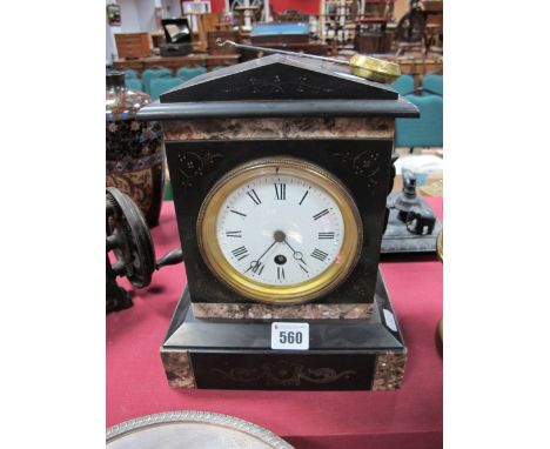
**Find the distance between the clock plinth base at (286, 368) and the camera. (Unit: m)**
0.578 m

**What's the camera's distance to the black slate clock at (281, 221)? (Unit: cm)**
54.4 cm

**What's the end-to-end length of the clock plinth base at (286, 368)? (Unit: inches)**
9.2 in

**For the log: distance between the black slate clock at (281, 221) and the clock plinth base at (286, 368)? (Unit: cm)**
14.4 cm

